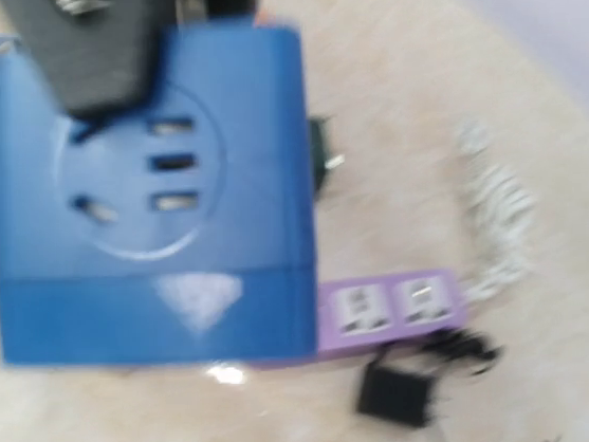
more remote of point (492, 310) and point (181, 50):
point (492, 310)
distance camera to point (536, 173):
523 millimeters
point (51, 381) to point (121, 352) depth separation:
253 millimeters
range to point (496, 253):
461 millimeters
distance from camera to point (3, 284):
83 millimeters
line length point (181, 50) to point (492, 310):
404 millimeters
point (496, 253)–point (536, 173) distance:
119 millimeters
